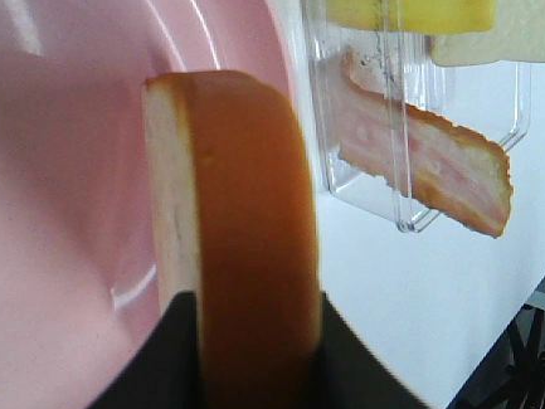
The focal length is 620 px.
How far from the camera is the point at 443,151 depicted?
25.5 centimetres

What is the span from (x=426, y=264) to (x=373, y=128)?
18.1 cm

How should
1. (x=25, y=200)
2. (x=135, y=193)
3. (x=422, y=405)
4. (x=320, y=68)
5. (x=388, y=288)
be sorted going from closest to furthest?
(x=422, y=405) → (x=25, y=200) → (x=135, y=193) → (x=320, y=68) → (x=388, y=288)

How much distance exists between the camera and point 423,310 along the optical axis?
44.5 cm

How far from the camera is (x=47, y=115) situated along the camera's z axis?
0.191 m

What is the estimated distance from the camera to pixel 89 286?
21.8 centimetres

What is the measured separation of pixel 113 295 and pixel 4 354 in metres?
0.041

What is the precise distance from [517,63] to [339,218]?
13.3 centimetres

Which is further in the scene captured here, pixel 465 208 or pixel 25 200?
pixel 465 208

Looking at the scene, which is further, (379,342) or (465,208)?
(379,342)

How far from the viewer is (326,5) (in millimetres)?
269

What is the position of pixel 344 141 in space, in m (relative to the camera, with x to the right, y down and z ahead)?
(0.035, -0.030, 0.299)

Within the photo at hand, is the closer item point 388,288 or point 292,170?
point 292,170

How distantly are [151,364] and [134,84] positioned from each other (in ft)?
0.460

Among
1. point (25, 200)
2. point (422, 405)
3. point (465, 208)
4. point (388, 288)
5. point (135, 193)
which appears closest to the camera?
point (422, 405)

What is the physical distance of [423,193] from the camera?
0.274 meters

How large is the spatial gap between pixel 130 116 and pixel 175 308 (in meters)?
0.121

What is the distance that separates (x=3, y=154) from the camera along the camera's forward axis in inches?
7.23

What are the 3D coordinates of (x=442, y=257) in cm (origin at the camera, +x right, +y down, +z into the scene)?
(12.0, 3.7, 45.0)

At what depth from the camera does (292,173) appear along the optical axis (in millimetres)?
89

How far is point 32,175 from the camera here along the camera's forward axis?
0.631ft

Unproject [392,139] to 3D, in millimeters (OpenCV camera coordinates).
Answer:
(52, -28, 271)
